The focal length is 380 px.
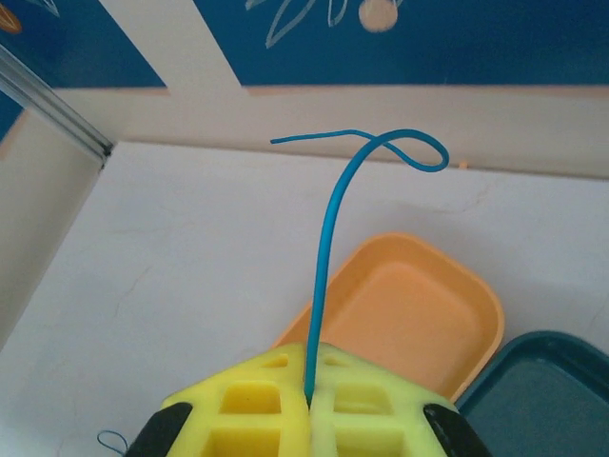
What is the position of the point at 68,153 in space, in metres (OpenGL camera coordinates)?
(-0.443, 0.141, -0.700)

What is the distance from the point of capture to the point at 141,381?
0.487m

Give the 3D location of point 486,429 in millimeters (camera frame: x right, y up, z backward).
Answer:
(176, -193, -354)

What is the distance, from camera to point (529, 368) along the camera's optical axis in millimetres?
363

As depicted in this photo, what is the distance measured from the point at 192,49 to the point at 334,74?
176mm

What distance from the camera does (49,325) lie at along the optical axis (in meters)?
0.573

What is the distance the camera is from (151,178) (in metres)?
0.645

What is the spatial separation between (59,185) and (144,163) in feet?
0.578

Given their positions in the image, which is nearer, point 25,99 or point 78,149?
point 25,99

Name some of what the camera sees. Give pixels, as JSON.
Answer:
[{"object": "thin blue wire", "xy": [324, 248]}]

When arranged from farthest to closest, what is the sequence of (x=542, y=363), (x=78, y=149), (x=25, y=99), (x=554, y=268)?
(x=78, y=149) → (x=25, y=99) → (x=554, y=268) → (x=542, y=363)

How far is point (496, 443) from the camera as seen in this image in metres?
0.348

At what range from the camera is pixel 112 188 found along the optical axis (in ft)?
2.175

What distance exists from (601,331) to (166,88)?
0.598 m

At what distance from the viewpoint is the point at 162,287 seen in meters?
0.541

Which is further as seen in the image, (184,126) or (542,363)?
(184,126)

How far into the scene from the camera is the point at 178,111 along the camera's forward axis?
1.886 feet

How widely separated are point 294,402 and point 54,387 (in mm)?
606
